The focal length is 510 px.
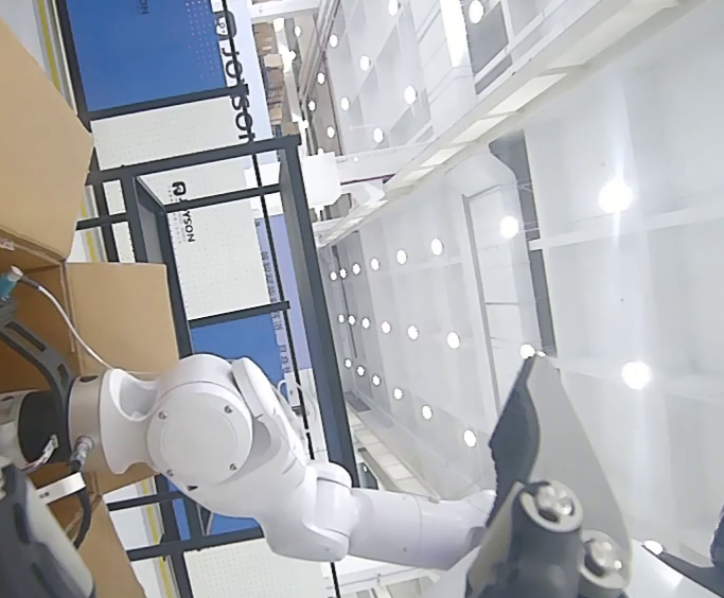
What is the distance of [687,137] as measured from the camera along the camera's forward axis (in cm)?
436.6

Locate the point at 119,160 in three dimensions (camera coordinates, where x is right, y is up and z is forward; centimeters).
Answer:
(-160.9, 93.6, 323.6)

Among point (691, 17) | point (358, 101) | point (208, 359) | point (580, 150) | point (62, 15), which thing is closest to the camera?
point (208, 359)

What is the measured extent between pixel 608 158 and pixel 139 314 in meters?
4.999

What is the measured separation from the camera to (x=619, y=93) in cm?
467.8

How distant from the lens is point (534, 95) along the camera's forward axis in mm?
5171

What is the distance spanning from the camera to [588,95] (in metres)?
4.889

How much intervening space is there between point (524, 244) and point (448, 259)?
1.007 metres

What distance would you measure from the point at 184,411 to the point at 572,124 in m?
5.340

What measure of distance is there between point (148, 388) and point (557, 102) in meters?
5.412

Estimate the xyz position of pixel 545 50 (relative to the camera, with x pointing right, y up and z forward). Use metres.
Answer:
(1.480, 2.022, 4.513)

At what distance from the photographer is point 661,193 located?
4.500 m

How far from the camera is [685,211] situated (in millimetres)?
4361

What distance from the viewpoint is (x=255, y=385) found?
37.3cm

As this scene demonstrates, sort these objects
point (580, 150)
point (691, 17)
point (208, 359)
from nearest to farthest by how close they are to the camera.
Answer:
point (208, 359) < point (691, 17) < point (580, 150)

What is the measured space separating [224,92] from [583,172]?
3.266 meters

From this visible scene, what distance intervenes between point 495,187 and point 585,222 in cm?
118.5

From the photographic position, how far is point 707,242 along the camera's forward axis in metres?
4.289

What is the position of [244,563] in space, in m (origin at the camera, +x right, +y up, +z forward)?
(-0.725, -1.668, 3.009)

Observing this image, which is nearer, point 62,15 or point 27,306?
point 27,306

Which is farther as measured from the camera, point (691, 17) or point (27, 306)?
point (691, 17)

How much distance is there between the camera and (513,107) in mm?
5277

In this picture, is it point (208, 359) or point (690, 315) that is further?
point (690, 315)
